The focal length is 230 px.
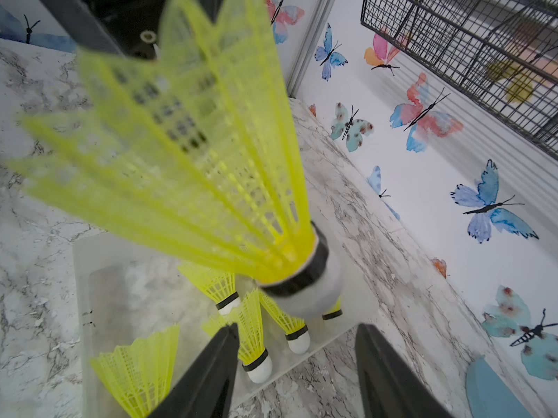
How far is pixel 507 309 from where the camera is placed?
1.302ft

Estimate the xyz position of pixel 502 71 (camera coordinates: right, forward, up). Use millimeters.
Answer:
(361, 357, 208)

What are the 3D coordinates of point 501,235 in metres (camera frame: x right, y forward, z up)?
(0.395, 0.395, -0.044)

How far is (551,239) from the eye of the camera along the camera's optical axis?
0.346m

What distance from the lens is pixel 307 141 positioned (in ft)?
1.994

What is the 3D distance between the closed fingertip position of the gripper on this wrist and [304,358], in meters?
0.208

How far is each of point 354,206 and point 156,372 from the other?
1.416 feet

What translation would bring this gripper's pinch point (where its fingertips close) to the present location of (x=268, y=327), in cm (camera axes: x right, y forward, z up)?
(-1.8, 18.3, -8.0)

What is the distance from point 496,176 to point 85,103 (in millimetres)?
704

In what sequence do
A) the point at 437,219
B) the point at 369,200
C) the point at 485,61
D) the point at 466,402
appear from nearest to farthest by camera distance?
the point at 466,402 → the point at 485,61 → the point at 437,219 → the point at 369,200

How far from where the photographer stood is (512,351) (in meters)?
0.396

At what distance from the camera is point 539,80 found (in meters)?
0.329

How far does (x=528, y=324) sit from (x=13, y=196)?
0.746m

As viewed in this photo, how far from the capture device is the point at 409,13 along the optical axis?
0.416 metres

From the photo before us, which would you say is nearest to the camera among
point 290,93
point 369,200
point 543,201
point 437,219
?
point 543,201

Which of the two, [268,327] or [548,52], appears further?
[548,52]

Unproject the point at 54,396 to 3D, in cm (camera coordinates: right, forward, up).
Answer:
(-17.2, 19.1, -13.5)

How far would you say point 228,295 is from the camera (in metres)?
0.248

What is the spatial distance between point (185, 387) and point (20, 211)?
32.0 centimetres

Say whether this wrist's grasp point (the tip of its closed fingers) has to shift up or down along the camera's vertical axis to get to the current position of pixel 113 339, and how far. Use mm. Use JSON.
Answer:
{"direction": "down", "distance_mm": 61}

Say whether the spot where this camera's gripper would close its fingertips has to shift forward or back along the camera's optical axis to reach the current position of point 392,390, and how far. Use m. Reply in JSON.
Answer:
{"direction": "back", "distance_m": 0.030}

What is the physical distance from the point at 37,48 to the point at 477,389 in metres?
0.867

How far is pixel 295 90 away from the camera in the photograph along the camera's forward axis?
0.773 m

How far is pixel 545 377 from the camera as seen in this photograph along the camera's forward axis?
364 millimetres

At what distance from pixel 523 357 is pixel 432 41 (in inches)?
21.52

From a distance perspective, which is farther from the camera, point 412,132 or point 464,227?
point 412,132

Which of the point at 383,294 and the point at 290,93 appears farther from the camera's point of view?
the point at 290,93
